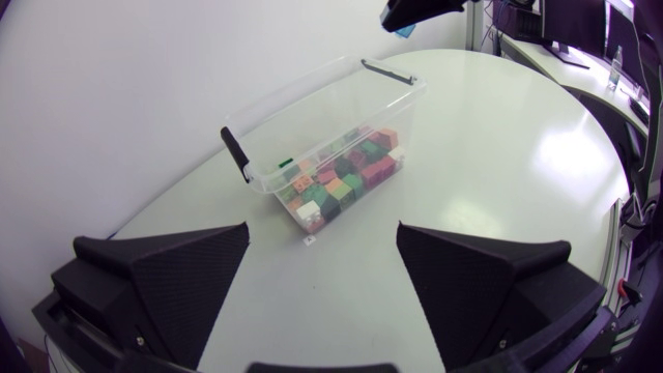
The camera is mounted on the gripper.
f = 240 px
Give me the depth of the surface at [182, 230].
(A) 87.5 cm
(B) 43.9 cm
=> B
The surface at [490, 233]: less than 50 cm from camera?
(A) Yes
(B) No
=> A
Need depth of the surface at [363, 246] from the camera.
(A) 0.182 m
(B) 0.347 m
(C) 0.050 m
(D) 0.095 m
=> B
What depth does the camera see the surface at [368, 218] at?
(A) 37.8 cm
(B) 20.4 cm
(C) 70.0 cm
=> A
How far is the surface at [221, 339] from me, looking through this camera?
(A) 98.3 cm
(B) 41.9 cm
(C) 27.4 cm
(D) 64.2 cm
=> C
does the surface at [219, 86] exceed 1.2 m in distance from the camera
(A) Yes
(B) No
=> B
